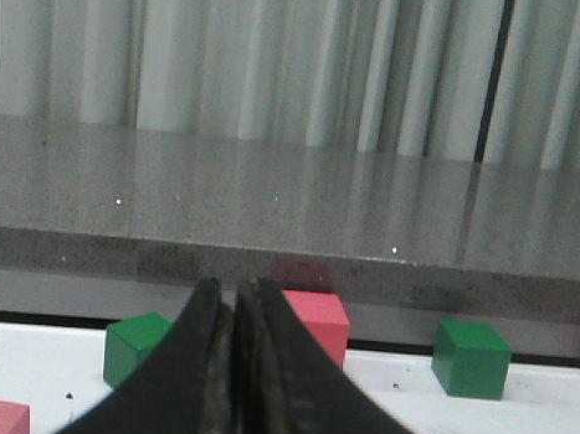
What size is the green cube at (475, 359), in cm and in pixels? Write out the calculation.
True size ≈ 6.2 cm
Edge pixels: (434, 356), (508, 363)
Size in the image = √((508 − 434)² + (363 − 356)²) = 74 px
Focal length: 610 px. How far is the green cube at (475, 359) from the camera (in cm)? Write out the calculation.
Distance from the camera = focal length × true size / size in the image = 610 × 6.2 / 74 = 51.1 cm
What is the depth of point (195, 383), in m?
0.079
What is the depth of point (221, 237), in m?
0.589
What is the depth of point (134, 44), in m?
1.192
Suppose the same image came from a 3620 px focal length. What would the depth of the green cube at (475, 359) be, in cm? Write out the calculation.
Distance from the camera = focal length × true size / size in the image = 3620 × 6.2 / 74 = 303.3 cm
